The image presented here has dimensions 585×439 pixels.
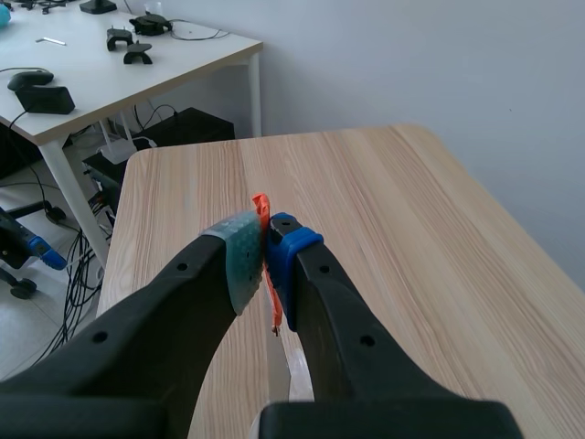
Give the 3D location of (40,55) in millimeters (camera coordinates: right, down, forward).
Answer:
(-706, -445, 966)

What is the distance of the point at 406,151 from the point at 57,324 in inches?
49.03

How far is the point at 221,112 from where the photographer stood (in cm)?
129.3

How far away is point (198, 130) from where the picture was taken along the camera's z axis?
1.17m

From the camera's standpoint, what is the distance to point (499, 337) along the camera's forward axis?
1.350 ft

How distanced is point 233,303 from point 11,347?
1.42 meters

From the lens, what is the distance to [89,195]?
1.22 m

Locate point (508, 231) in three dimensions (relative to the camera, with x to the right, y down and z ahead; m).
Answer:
(0.317, 0.021, 0.534)

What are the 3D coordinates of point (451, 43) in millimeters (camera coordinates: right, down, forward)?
(338, -385, 782)

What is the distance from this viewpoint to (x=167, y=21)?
1.11m

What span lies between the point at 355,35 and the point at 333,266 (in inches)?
37.07

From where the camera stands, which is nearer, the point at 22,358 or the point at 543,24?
the point at 543,24

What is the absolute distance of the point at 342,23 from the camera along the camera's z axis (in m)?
0.90

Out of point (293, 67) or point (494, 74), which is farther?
point (293, 67)

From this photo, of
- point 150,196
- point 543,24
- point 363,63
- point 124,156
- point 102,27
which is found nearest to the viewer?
point 150,196

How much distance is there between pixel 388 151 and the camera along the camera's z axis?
0.67 m

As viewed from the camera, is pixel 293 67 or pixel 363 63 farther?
pixel 293 67

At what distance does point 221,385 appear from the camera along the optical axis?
0.36 m

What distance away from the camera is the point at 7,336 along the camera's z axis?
1.16 metres

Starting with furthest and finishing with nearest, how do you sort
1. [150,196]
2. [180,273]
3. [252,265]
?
[150,196] > [252,265] > [180,273]

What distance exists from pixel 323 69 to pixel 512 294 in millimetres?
783

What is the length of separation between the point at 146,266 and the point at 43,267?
1.19 meters

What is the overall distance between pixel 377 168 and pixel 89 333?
1.996ft
